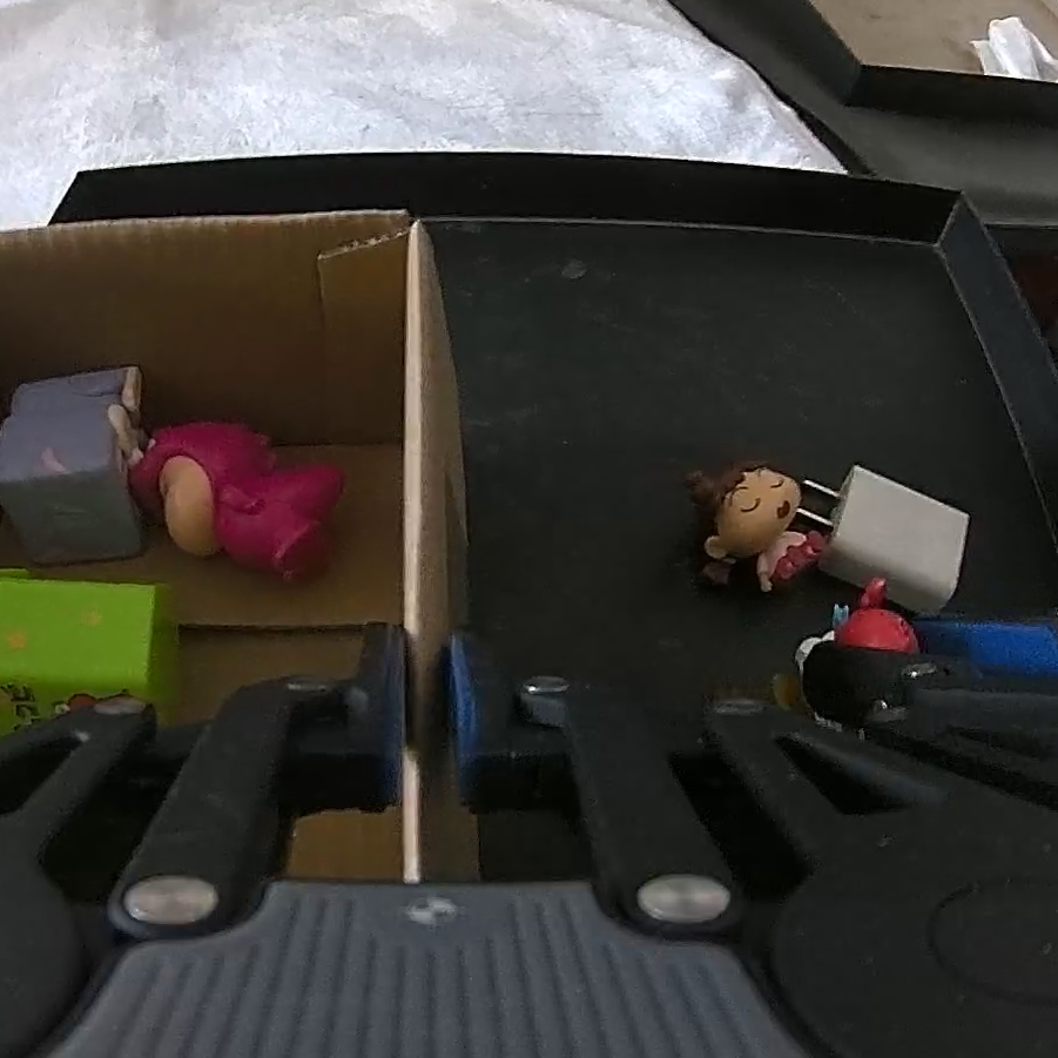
I'm about to grab the small red toy at (207, 480). How wide is it (inches)?
Answer: 1.5
Taking depth into account, what's the distance between the brown-haired doll at (748, 501) and the small red toy at (207, 480) (inches)?
Answer: 6.3
In this image, which is closer: the green block or the small red toy at (207, 480)?
Answer: green block
